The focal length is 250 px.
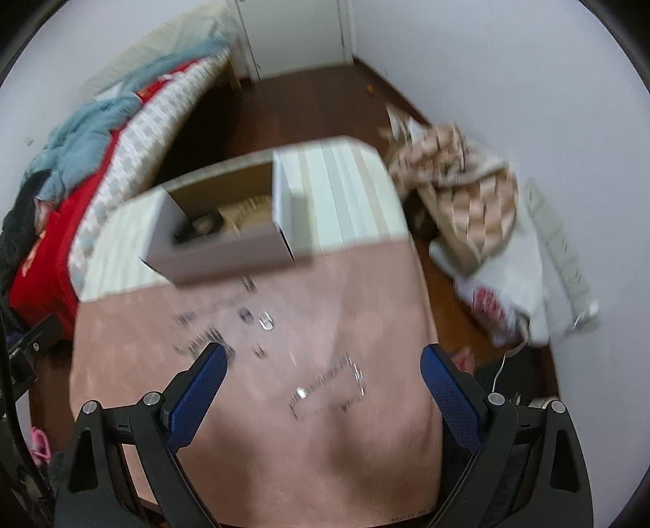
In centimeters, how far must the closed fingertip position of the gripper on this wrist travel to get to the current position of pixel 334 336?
12.2

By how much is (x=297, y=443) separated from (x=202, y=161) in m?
1.35

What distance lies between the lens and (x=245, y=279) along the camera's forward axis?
28.8 cm

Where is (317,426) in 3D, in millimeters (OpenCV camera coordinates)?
(-5, 145, 211)

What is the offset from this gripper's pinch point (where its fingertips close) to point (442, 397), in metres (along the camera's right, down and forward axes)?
(0.046, 0.012, -0.046)

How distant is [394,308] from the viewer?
0.25 m

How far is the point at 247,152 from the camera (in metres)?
1.10

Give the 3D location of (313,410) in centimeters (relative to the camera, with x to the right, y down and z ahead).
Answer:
(-1.0, 13.0, 21.8)

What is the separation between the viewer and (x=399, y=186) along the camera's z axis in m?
0.61

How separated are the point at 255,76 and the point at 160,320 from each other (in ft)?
7.50

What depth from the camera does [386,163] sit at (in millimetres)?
742

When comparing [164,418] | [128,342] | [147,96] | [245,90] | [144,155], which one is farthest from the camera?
[245,90]

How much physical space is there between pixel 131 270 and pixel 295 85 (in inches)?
71.51

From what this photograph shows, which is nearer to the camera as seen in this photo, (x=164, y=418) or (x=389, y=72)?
(x=164, y=418)

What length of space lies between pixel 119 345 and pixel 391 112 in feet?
3.27

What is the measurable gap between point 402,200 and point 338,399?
0.56m

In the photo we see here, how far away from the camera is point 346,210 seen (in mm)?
313

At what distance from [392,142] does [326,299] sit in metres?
0.69

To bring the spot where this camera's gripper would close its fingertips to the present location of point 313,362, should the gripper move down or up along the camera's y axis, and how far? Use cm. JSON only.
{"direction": "down", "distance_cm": 4.9}

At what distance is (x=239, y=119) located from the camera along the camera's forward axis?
1297mm

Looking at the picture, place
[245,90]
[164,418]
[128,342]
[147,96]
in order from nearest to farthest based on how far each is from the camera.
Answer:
[164,418] → [128,342] → [147,96] → [245,90]

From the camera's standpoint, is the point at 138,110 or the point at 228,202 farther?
the point at 138,110

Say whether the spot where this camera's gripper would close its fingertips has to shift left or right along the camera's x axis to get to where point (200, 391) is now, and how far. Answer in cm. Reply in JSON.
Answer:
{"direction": "left", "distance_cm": 4.7}

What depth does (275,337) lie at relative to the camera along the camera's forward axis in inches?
10.01

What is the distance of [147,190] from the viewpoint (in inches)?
22.16

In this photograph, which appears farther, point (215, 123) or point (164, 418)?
point (215, 123)

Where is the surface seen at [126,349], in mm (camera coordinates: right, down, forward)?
(-280, 104, 263)
